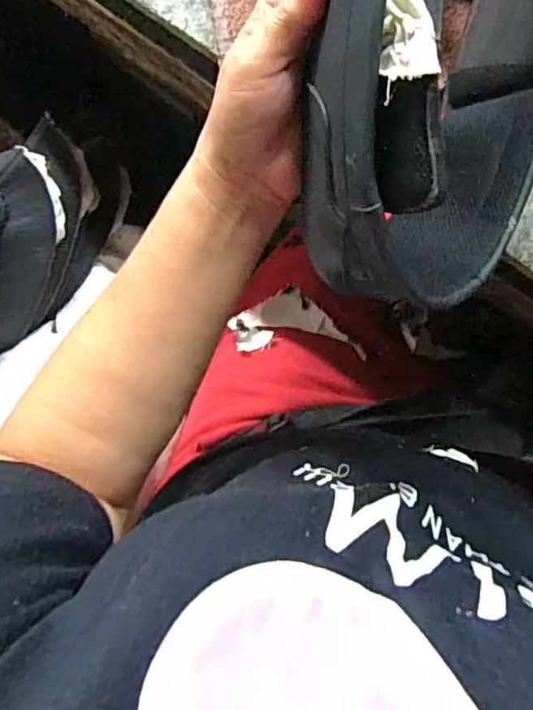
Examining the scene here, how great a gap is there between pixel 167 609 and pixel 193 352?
5.13 inches

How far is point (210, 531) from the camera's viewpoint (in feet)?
0.85

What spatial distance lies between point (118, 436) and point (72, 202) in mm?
322

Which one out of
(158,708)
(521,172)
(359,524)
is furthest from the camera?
(359,524)

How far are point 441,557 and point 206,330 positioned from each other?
165 millimetres

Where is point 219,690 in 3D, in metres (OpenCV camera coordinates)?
(-0.013, 0.099, 0.212)

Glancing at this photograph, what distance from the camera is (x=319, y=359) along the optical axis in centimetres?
51.2

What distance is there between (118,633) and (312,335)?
0.34 metres

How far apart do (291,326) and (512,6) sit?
0.32 meters

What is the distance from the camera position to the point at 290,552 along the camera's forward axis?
0.862ft

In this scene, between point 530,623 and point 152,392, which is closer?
point 530,623

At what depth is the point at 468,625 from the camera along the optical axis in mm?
261

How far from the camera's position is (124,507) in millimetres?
359

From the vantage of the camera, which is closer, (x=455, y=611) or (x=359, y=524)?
(x=455, y=611)

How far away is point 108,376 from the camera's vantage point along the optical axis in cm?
31.2

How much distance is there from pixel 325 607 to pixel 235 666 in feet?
0.16

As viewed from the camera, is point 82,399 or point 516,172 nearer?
point 516,172

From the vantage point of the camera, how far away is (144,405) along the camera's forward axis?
1.056 ft

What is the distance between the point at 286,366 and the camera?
0.51 metres

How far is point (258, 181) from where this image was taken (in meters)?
0.27

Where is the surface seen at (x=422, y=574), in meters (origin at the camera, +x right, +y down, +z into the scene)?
(0.074, 0.095, 0.289)

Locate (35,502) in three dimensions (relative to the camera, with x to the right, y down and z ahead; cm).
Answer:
(-10.1, 5.9, 29.1)

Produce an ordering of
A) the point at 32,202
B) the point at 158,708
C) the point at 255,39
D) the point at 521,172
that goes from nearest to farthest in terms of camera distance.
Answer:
the point at 158,708, the point at 255,39, the point at 521,172, the point at 32,202
